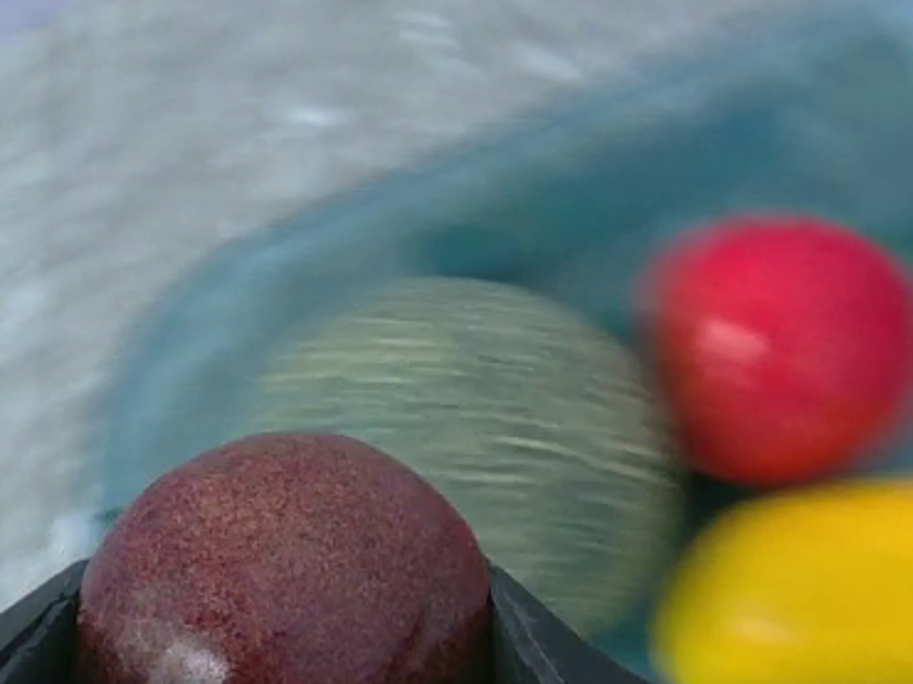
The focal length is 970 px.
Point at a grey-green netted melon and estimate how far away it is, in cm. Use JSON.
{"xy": [487, 438], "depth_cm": 23.1}
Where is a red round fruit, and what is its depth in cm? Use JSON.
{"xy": [783, 346], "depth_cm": 26.0}
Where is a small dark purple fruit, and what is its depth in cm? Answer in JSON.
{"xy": [282, 672], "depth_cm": 10.6}
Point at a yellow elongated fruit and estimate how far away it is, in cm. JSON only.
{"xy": [882, 593], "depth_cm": 24.5}
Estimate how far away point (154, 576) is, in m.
0.11
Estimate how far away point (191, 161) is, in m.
0.44
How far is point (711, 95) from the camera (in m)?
0.28
